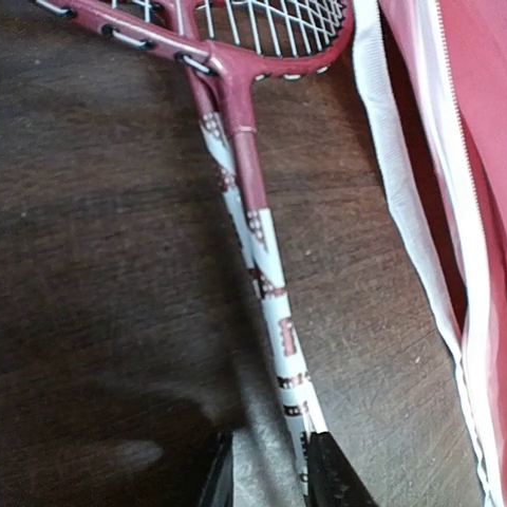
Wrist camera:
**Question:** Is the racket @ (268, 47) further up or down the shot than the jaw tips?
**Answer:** Up

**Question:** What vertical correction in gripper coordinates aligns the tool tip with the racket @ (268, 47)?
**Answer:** 11.5 cm up

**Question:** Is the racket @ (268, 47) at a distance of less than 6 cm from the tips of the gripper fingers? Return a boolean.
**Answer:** False

